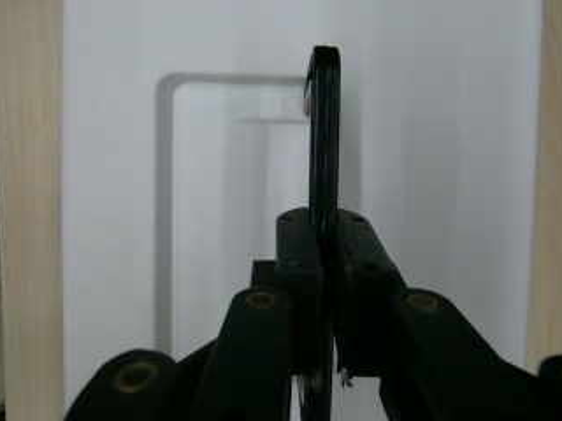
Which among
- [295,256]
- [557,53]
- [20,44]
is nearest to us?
[295,256]

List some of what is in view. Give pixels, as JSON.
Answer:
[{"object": "handle", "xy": [325, 132]}]

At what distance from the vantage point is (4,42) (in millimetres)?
297

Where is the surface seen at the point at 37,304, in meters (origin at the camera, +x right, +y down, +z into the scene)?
(-0.197, 0.076, 0.305)

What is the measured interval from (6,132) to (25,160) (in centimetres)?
2.6

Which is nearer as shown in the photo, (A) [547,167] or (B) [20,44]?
(B) [20,44]

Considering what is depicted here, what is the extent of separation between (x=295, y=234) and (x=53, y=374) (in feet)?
1.03

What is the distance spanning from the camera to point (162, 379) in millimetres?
55

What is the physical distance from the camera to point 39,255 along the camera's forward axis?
304 mm

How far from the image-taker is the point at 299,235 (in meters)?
0.09

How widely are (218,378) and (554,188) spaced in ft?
1.36

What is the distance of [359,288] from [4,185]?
12.87 inches

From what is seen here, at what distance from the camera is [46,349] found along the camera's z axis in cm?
30.7

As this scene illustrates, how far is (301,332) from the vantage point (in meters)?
0.08

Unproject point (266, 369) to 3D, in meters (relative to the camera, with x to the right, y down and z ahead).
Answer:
(-0.002, 0.023, 0.055)

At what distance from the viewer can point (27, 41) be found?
30.0 cm

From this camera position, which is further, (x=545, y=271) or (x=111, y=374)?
(x=545, y=271)

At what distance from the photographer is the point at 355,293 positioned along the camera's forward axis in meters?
0.08
